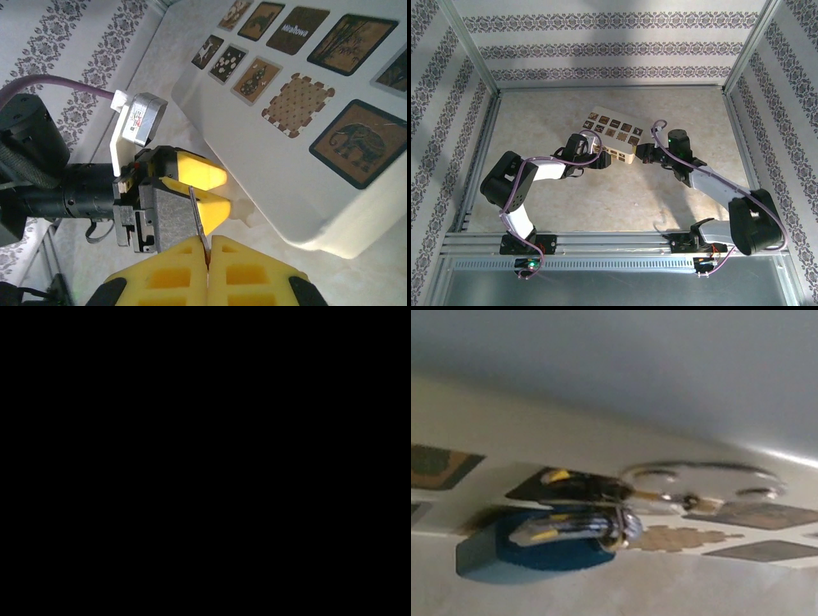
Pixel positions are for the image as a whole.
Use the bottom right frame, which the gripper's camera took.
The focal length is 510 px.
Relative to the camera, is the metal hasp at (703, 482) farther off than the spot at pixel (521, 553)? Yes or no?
no
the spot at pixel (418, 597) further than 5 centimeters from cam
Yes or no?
yes
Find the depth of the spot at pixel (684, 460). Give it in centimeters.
5.5 centimeters
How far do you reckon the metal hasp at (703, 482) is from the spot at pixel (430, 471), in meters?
0.040 meters
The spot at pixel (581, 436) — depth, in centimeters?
5.0 centimeters
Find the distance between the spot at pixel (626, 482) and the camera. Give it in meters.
0.062 meters
